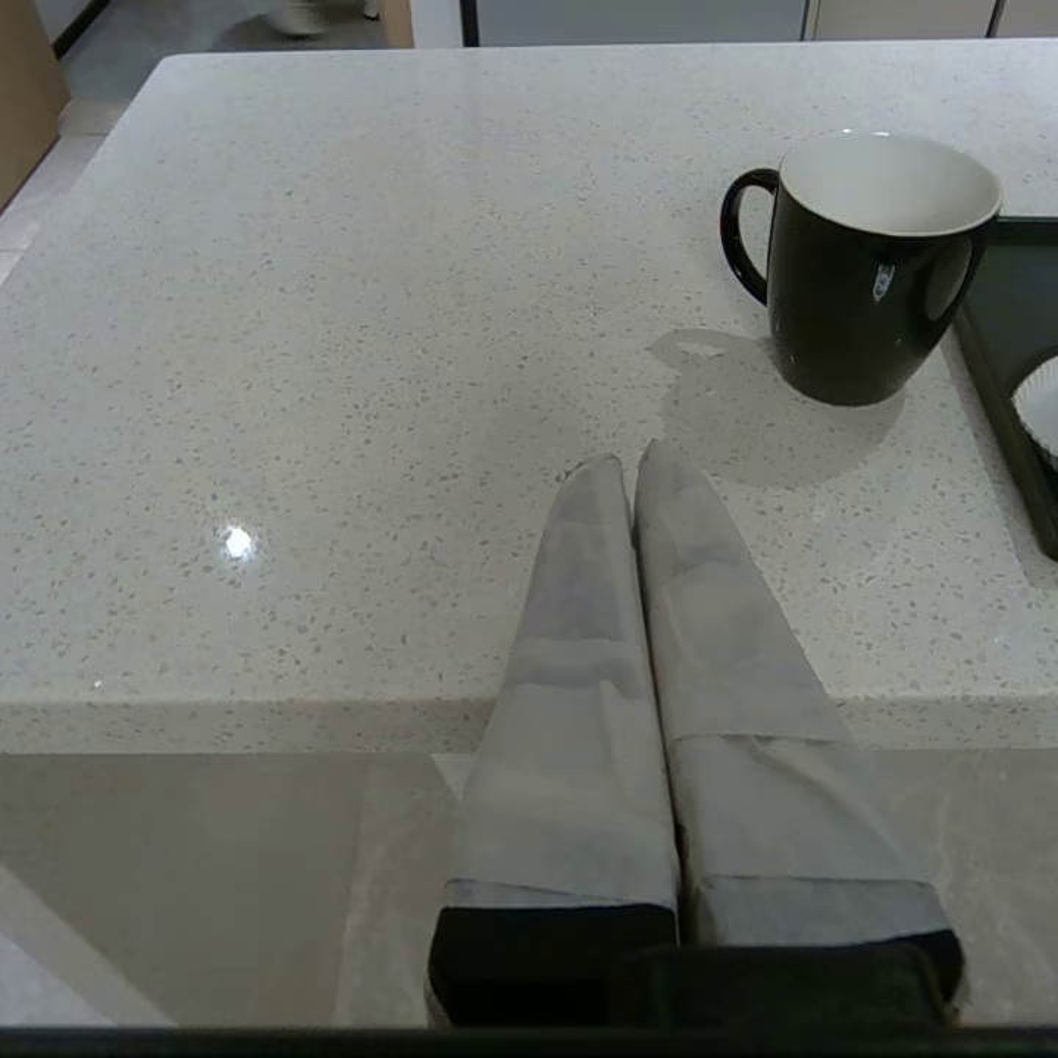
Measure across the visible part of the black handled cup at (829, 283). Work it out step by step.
Real size ~ 11.9 cm
Edge pixels: (786, 383), (894, 134)
Size in the image = sqrt((894 - 786)**2 + (383 - 134)**2) = 271 px
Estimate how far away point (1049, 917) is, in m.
1.057
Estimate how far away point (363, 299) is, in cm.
52.3
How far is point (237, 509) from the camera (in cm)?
41.7
